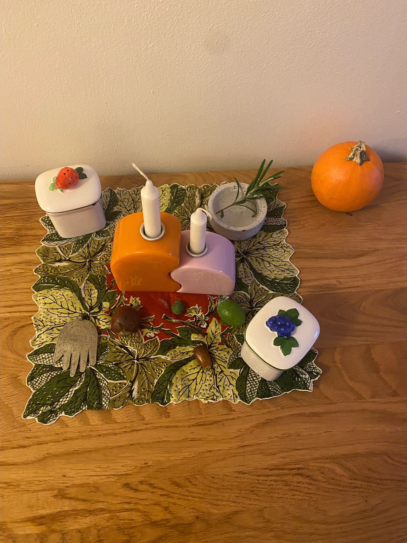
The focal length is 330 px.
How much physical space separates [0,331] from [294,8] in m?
0.77

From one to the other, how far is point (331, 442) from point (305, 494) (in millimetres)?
90

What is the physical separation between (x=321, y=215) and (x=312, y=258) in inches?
5.0

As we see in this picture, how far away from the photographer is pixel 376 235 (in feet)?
2.47

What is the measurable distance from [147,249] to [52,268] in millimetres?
256

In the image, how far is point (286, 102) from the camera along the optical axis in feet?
2.28

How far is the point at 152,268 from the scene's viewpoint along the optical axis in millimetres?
594

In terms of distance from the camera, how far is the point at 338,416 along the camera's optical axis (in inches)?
22.3

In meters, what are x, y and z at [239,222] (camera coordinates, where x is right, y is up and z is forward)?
(0.08, 0.11, 0.73)

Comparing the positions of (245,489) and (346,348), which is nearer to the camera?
(245,489)

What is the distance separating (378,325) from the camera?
646 millimetres

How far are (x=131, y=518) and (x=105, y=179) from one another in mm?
694

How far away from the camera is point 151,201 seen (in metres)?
0.51

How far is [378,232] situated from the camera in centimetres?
76

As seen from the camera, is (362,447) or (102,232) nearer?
(362,447)

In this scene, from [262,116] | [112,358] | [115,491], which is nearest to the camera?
[115,491]

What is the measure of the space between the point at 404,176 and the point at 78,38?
0.79 m

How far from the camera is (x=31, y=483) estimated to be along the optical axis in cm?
51

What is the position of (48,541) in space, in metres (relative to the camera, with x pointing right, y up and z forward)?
(-0.23, -0.39, 0.48)

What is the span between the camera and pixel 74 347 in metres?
0.60

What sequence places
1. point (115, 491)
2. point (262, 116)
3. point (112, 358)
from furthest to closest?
point (262, 116), point (112, 358), point (115, 491)

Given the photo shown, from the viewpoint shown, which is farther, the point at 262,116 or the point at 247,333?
the point at 262,116

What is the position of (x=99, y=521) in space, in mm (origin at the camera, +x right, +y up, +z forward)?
(-155, -373, 490)
